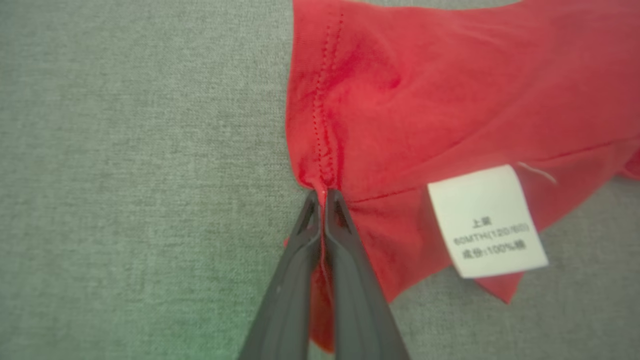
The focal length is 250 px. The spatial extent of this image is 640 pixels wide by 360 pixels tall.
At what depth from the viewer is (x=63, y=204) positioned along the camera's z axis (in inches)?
3.62

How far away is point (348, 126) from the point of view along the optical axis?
0.378 ft

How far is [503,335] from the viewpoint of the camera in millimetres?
97

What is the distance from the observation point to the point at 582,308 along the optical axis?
0.104m

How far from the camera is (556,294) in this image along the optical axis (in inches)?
4.09

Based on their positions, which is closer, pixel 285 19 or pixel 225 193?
pixel 225 193

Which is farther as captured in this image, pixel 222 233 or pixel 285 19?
pixel 285 19

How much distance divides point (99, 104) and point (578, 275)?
0.237 meters

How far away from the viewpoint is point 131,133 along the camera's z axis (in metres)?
0.101

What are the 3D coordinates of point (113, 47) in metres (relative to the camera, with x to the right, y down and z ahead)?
(-0.102, -0.071, 0.113)

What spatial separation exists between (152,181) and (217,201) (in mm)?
28

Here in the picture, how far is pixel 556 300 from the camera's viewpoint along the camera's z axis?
103 millimetres

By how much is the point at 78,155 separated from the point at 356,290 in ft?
0.406

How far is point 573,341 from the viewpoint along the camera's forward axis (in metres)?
0.100

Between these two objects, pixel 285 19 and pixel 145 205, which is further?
pixel 285 19

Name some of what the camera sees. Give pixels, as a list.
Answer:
- white label (487, 222)

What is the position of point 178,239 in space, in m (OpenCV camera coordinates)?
(-0.056, 0.020, 0.093)

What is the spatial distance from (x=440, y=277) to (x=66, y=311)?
14.8 centimetres
